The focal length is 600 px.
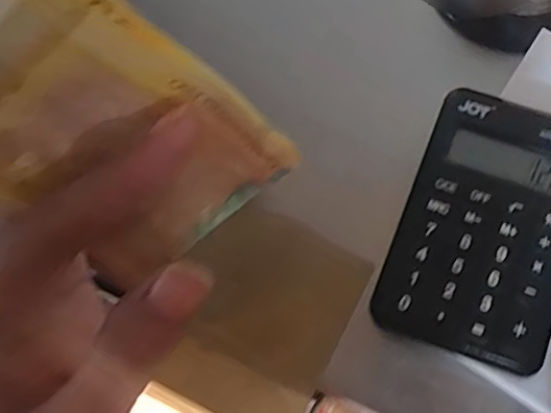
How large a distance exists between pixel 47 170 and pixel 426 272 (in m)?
0.12

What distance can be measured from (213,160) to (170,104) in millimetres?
19

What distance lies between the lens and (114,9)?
0.15 m

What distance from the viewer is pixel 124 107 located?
167mm

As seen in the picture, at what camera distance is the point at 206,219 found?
0.19 m

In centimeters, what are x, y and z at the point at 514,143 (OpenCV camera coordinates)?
(8.9, -2.3, 21.1)

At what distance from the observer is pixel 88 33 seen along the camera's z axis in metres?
0.15

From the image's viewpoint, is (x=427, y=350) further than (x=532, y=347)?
Yes

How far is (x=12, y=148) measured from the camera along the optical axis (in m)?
0.17

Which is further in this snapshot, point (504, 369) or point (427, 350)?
point (427, 350)

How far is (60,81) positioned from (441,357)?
191 mm

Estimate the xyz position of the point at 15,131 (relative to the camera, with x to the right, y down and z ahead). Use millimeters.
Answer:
(-65, -20, 172)

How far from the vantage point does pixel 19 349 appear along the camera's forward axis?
19.1 cm

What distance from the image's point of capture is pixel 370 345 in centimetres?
25.7

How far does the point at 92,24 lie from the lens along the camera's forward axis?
0.15 metres

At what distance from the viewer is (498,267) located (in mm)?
196

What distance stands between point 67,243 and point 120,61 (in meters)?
0.05

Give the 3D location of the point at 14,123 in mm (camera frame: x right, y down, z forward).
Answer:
(-64, -22, 171)

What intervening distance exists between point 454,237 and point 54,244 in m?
0.12
